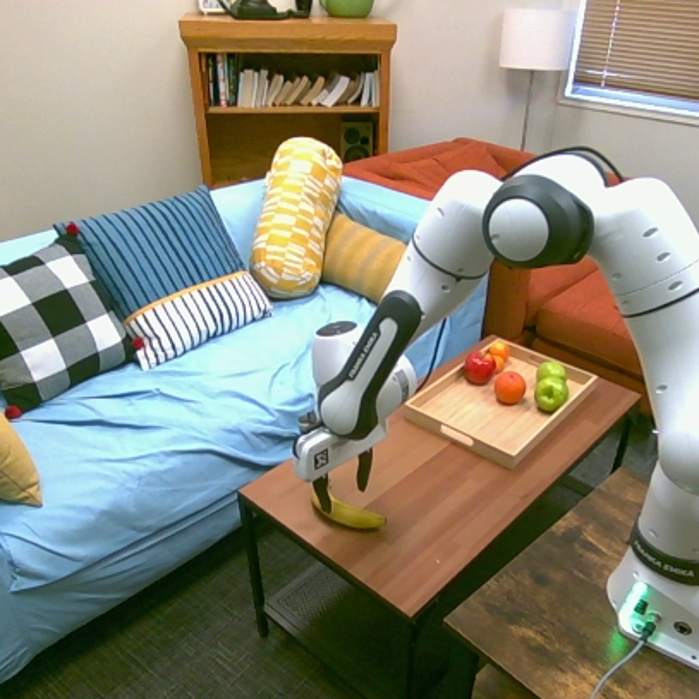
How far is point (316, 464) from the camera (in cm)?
114.6
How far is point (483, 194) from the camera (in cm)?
82.4
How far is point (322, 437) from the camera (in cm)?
113.6
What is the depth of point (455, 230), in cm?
84.7
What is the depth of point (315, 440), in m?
1.127
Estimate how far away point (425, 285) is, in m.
0.894
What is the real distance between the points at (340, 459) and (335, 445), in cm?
3.2
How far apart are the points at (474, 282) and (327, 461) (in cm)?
42.1
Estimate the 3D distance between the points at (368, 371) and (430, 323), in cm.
11.0
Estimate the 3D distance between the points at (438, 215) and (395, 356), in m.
0.192
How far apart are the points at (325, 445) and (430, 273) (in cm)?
38.3
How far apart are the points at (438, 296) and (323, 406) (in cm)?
24.1
